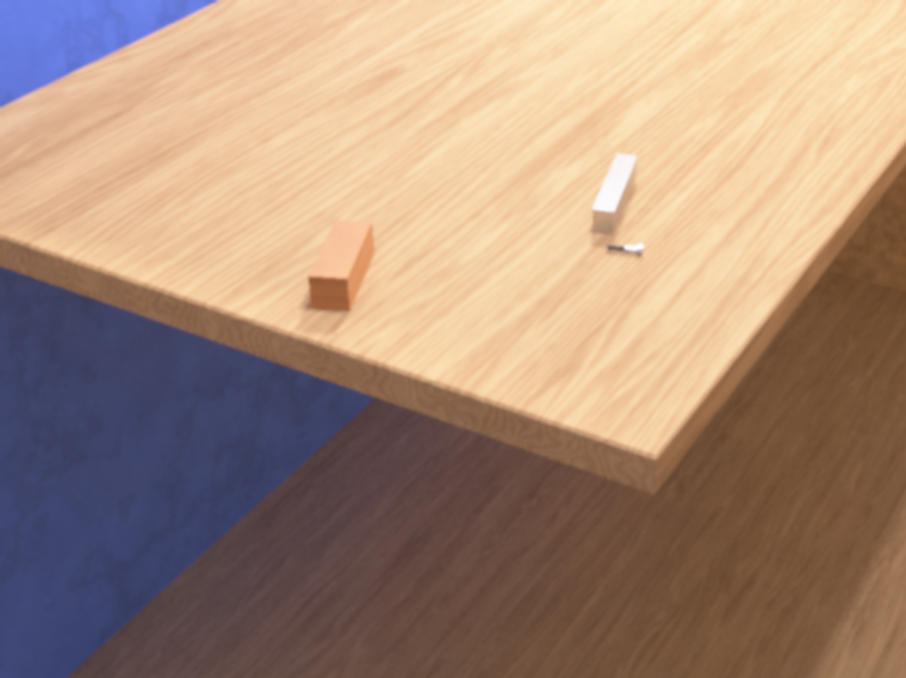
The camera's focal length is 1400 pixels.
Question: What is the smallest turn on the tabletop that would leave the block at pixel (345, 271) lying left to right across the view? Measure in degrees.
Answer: Approximately 80°

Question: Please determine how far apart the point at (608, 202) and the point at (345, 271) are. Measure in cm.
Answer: Approximately 21 cm

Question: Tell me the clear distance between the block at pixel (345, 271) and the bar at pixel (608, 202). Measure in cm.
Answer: Approximately 16 cm

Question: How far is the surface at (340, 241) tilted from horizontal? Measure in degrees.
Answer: Approximately 0°

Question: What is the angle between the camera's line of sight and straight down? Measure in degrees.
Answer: Approximately 56°

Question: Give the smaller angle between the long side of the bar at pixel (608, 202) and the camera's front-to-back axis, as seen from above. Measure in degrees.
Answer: Approximately 18°

